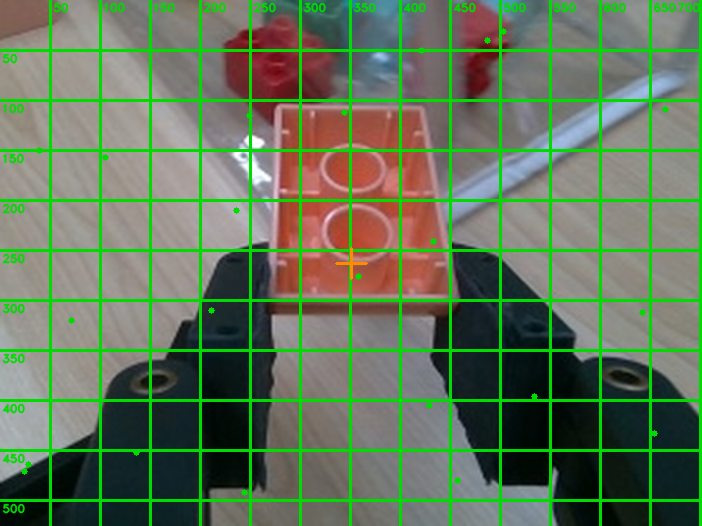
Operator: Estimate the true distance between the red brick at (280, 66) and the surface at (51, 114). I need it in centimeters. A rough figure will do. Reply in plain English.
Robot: About 9 cm apart.
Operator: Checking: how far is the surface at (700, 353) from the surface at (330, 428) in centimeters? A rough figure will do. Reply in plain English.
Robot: About 12 cm apart.
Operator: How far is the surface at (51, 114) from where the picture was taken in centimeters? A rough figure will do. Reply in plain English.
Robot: Roughly 20 cm from the viewpoint.
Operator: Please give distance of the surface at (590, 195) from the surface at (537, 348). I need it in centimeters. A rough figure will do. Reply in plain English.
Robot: roughly 16 cm
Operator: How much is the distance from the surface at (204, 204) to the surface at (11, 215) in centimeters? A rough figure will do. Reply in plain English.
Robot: ~6 cm
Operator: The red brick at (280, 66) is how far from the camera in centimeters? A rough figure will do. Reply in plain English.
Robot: Looks like 20 cm.
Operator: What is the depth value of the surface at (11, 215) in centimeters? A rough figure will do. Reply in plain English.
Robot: Around 17 cm.
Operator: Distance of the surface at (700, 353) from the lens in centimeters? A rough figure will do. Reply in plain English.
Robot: 18 cm from the camera.
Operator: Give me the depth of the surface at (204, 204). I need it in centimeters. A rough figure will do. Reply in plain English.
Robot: Looks like 19 cm.
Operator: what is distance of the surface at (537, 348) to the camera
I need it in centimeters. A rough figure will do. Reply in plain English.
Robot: I'd estimate 7 cm.
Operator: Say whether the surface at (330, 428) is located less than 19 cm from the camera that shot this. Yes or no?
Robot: yes
